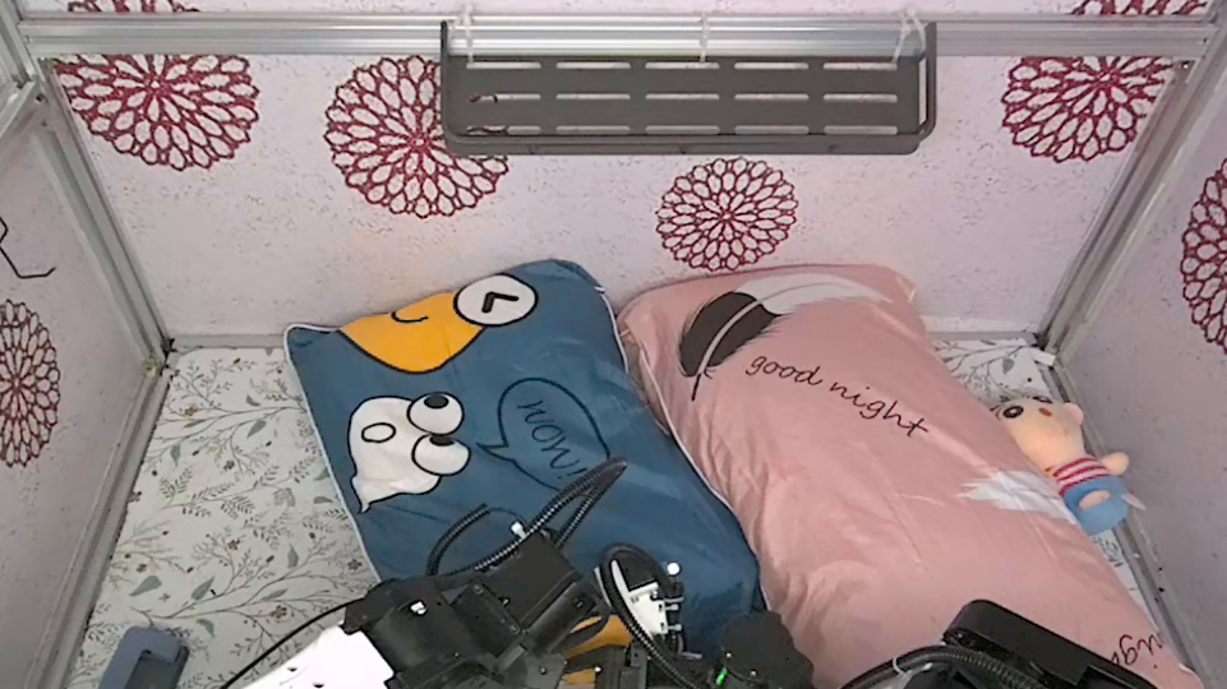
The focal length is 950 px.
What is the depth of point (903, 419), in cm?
96.2
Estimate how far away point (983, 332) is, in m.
1.279
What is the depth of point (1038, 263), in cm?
119.6
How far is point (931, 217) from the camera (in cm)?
115.2
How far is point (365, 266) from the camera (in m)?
1.194
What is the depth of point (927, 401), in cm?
98.6
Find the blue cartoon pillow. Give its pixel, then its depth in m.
(447, 425), 1.067 m
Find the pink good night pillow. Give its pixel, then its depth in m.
(876, 494), 0.912 m
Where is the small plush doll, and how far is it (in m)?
(1093, 491), 0.981 m
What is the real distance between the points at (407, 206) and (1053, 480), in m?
0.788
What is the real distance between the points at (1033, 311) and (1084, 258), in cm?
9.8
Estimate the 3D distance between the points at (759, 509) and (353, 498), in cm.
42.4
